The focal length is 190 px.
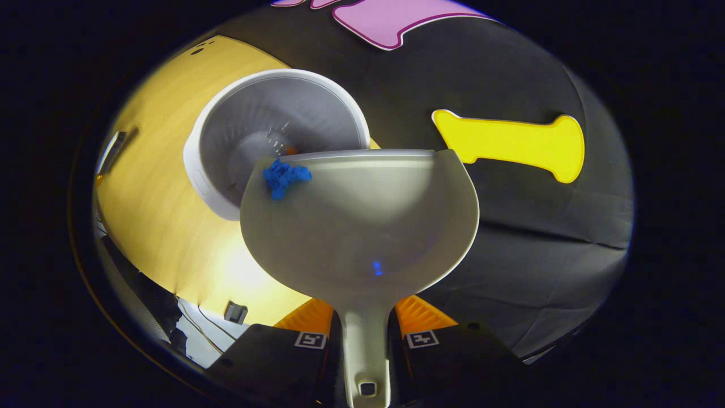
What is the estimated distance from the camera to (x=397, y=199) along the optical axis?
6.88 inches

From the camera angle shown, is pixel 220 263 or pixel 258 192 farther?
pixel 220 263

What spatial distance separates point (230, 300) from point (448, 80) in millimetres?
761

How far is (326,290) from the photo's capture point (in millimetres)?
120

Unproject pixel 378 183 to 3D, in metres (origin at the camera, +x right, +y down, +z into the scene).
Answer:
(0.014, -0.028, 0.177)

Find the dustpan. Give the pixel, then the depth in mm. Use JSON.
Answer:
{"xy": [362, 226], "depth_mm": 172}

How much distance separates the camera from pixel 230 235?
13.48 inches

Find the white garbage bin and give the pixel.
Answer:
(272, 122)

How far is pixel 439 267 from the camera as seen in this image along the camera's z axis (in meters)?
0.120

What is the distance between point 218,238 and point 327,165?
14.24 inches

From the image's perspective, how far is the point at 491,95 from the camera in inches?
7.82

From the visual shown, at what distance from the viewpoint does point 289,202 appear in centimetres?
17.5

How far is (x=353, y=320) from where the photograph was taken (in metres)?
0.091

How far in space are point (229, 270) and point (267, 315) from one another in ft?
0.671

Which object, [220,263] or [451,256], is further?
[220,263]

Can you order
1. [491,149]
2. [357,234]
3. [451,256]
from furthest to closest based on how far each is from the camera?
[491,149]
[357,234]
[451,256]

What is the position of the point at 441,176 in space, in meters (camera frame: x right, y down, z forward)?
(0.081, -0.038, 0.174)

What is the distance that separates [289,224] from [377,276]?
0.327 ft

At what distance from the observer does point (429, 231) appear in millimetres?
159

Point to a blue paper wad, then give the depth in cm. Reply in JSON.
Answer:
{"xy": [285, 177], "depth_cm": 16.5}
